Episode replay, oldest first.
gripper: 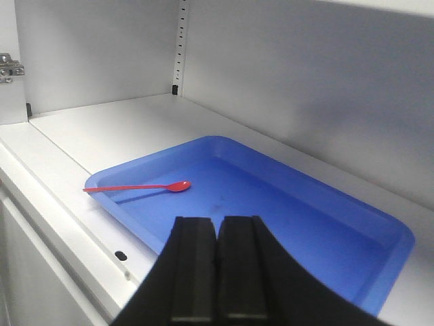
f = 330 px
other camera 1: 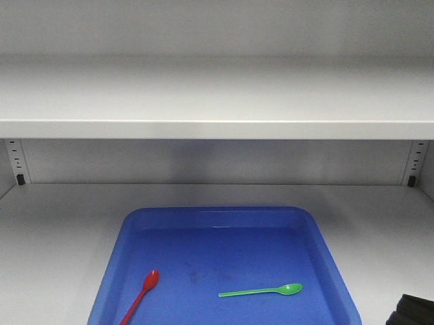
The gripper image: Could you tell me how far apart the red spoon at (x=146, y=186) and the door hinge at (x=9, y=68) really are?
About 0.301 m apart.
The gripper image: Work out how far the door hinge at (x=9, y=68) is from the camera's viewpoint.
0.515 m.
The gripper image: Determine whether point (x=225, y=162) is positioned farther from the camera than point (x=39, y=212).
yes
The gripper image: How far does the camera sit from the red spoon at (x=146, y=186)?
0.425 m or so.
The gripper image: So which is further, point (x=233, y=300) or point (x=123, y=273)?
That would be point (x=123, y=273).
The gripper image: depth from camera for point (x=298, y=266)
0.084 m, roughly.
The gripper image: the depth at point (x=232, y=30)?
Its depth is about 0.685 m.
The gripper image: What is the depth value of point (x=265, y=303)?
0.076 m.
